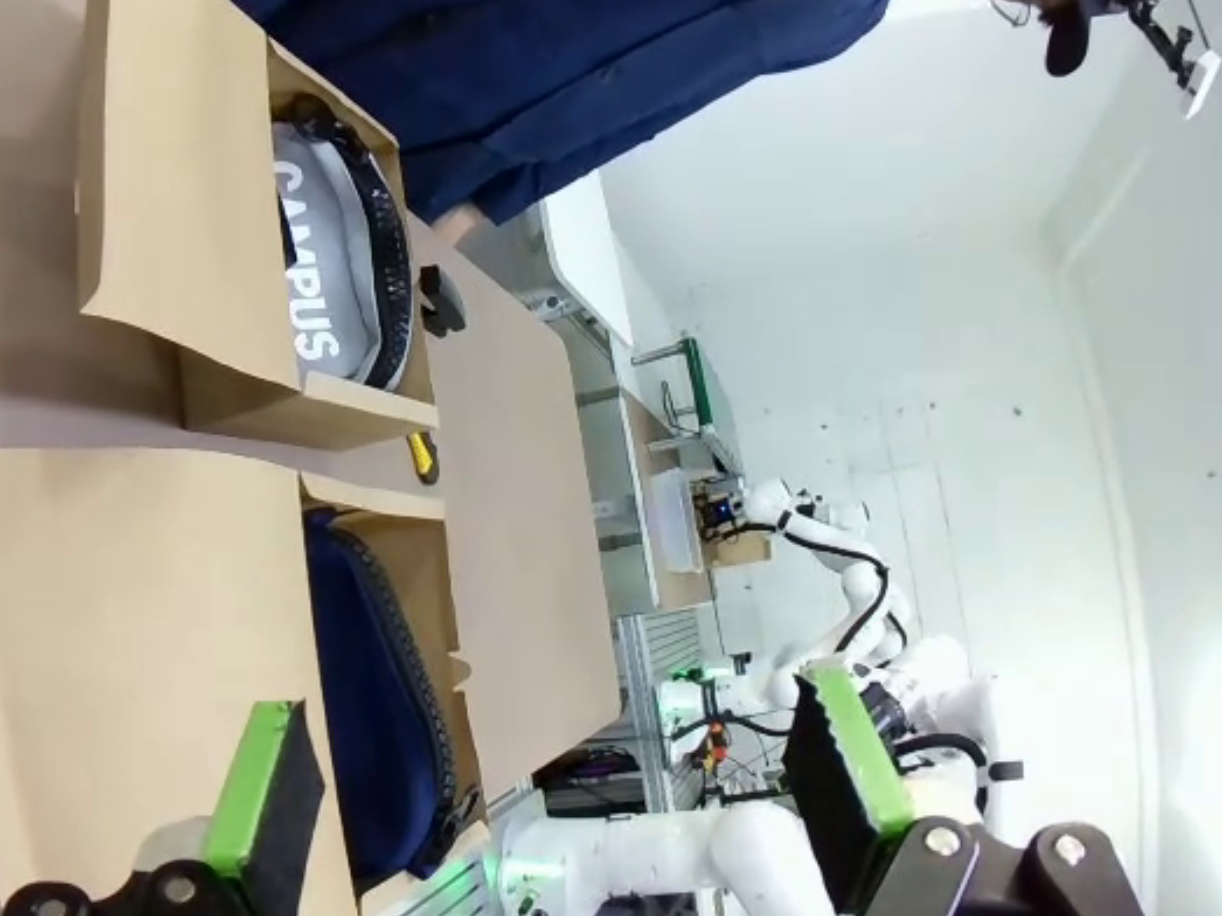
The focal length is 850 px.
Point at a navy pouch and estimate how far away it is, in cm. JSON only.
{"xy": [377, 709], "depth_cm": 45.7}
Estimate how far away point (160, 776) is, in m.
0.31
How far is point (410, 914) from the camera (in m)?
0.85
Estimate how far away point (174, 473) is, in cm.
35.4
